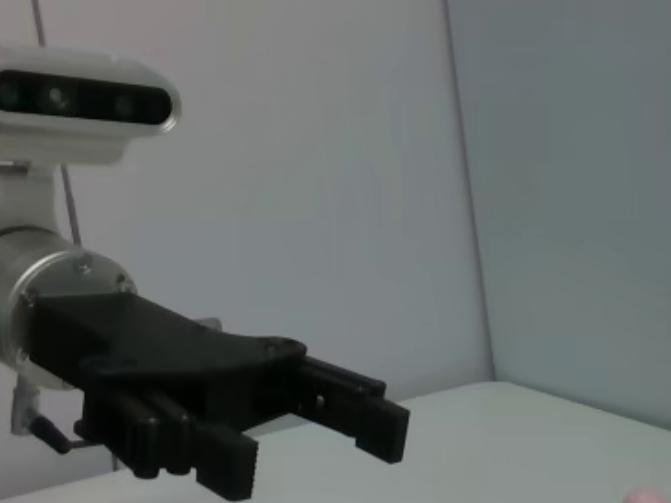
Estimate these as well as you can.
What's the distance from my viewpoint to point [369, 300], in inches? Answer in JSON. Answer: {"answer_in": 37.0}
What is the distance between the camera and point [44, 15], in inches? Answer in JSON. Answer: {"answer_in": 32.7}
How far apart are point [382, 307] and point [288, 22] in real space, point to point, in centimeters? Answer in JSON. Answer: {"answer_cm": 24.4}
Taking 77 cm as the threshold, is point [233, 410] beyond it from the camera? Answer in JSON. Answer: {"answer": false}
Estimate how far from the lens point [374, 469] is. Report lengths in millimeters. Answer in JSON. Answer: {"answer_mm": 777}
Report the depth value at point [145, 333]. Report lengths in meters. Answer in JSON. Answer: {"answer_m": 0.420}
